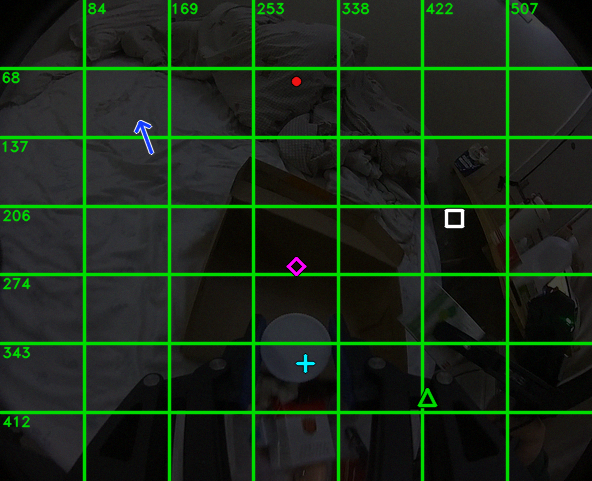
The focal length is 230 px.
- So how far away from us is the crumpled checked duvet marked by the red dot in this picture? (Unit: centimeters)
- around 43.1 centimetres
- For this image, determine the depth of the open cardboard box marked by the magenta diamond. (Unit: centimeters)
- around 35.8 centimetres
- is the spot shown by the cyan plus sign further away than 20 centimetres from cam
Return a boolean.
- false
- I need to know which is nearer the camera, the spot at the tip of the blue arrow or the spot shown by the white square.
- the spot at the tip of the blue arrow
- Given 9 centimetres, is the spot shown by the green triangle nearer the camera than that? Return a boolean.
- true
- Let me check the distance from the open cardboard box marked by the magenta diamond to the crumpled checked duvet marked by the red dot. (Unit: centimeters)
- around 44.8 centimetres
